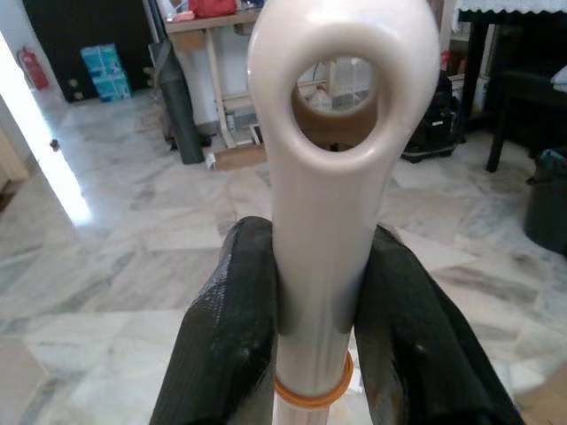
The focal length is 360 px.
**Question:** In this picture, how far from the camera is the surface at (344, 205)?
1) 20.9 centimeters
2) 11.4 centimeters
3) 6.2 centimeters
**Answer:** 3

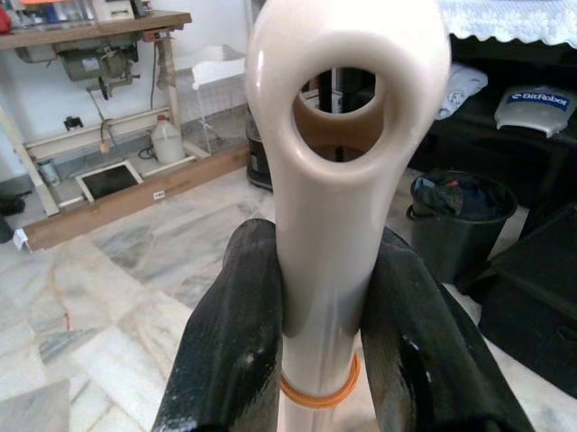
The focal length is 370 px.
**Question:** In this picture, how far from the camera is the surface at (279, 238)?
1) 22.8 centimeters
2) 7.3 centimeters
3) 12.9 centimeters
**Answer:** 2

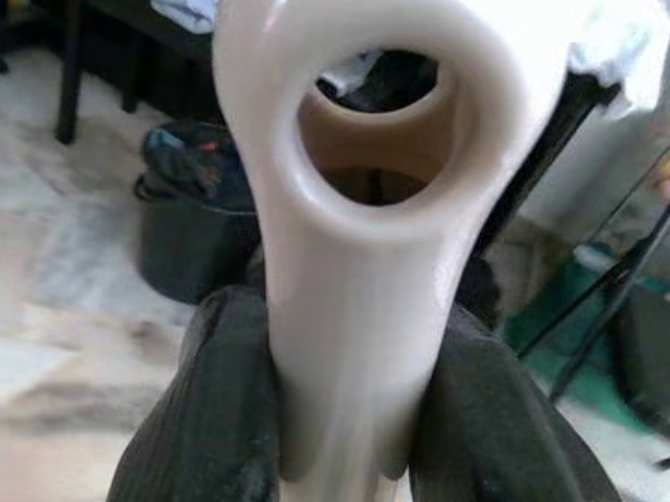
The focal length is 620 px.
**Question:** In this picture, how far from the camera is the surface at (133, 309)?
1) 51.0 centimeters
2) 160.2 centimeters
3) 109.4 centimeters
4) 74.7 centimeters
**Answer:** 3

